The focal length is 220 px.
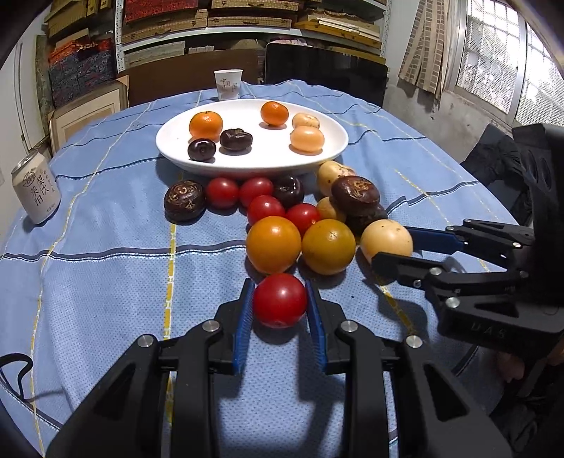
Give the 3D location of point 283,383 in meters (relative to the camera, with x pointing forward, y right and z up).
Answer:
(0.101, 0.003, -0.086)

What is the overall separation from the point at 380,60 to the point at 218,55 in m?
1.22

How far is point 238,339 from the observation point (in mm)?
74

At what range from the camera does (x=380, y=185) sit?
229mm

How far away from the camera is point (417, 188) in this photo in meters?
0.25

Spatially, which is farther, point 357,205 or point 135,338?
point 357,205

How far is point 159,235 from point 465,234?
0.25 meters

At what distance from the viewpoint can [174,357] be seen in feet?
0.20

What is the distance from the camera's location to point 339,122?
402 mm

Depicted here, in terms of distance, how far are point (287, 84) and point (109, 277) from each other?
2.394ft

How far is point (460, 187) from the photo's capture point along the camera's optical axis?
0.27 metres

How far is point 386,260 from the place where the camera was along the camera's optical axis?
0.13 metres

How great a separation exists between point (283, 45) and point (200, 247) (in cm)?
138.9

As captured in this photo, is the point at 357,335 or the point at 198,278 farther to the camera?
the point at 198,278

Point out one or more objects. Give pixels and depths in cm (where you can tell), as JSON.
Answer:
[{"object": "small round red tomato", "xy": [279, 300], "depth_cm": 10.4}, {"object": "wide white oval plate", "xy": [176, 148]}, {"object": "blue checked tablecloth", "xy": [106, 268], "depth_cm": 13.8}, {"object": "white drink can", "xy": [35, 192]}]

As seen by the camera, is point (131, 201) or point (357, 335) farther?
point (131, 201)

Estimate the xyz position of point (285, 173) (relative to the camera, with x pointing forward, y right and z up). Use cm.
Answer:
(19.2, 0.6, 5.4)

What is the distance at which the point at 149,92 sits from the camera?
3.079 ft
